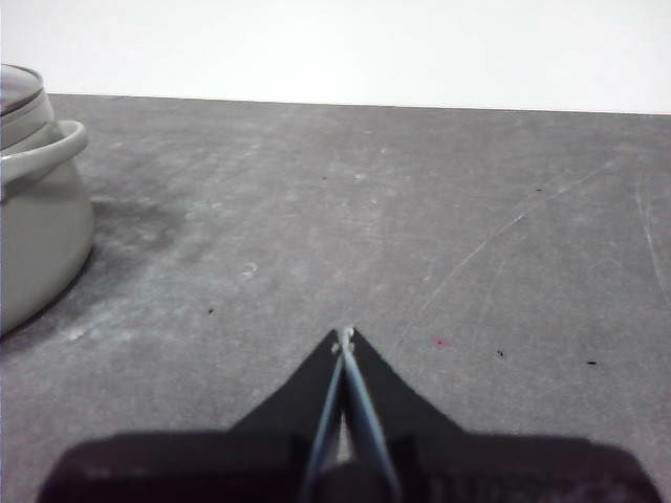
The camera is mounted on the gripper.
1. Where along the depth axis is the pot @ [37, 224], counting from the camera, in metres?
roughly 0.296 m
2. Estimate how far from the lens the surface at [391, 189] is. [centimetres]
roughly 50.0 cm
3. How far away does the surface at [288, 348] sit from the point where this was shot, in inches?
roughly 11.9 in
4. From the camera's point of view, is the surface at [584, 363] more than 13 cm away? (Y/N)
Y
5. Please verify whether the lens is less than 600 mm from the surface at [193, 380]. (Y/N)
Y
